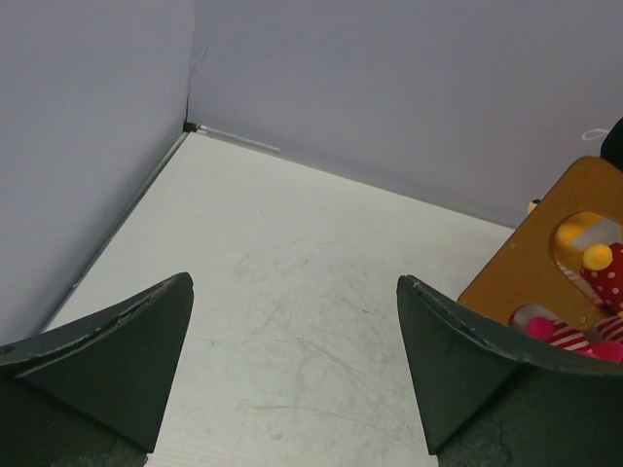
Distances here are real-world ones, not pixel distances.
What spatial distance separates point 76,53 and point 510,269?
1.975 ft

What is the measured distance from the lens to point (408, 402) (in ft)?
1.624

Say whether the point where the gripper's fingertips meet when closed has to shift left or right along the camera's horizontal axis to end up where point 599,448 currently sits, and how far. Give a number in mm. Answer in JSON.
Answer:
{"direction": "right", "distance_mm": 44}

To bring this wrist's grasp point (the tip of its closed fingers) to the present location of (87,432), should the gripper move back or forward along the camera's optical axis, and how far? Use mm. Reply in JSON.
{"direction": "back", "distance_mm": 69}

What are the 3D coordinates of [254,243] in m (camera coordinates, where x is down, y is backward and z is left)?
(0.009, -0.625, 0.089)

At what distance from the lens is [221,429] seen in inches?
16.21

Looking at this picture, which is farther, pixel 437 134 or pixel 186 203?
pixel 437 134

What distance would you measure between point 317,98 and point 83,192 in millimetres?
478

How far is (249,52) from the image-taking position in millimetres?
730

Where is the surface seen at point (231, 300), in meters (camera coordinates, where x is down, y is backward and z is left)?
(0.087, -0.535, 0.109)

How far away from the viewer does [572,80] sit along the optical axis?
70.0 centimetres

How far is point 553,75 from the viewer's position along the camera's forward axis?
698mm

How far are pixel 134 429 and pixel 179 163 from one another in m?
0.677

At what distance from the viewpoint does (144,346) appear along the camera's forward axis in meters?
0.107

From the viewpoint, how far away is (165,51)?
62.7cm

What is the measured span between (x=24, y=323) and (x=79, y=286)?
7.0 cm

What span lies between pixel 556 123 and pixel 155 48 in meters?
0.753

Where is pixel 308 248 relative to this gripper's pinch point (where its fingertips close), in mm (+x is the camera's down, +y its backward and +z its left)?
(1, -502, -3)

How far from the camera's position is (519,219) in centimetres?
92.2

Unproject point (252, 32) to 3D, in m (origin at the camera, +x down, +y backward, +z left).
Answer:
(-0.382, -0.707, 0.106)

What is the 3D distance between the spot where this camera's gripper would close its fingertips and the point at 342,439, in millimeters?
363

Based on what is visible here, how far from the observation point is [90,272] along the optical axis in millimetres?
504

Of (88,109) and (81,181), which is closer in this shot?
(88,109)

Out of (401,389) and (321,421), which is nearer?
(321,421)

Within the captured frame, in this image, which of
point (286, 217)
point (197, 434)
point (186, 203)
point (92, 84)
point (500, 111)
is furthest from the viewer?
point (500, 111)

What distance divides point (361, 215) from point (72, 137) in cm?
50.2

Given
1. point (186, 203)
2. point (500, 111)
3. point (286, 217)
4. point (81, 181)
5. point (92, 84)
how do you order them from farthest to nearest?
point (500, 111)
point (286, 217)
point (186, 203)
point (81, 181)
point (92, 84)
